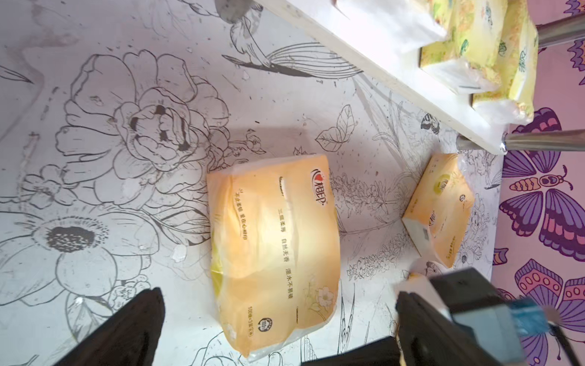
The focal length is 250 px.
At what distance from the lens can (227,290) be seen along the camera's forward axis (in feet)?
0.557

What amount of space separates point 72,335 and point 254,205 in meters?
0.131

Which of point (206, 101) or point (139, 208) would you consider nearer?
point (139, 208)

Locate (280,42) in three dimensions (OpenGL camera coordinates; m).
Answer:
(-0.011, 0.122, -0.222)

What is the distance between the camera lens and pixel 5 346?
0.135 metres

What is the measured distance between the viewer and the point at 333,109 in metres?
0.269

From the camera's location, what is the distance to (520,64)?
0.311 m

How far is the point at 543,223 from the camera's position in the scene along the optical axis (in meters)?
0.590

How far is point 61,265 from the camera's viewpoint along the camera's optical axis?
14.6 centimetres

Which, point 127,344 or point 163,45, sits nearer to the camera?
point 127,344

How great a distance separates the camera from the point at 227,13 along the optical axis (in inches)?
7.14

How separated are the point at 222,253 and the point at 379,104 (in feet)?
0.843

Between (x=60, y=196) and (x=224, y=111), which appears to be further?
(x=224, y=111)

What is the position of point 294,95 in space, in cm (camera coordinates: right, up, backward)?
(0.1, 7.9, -23.6)

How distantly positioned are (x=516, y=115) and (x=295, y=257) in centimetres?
33.7

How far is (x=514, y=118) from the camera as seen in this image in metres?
0.329

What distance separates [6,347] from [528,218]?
84.5 centimetres

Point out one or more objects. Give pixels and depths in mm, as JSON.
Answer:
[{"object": "orange tissue pack", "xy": [271, 246], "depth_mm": 179}]
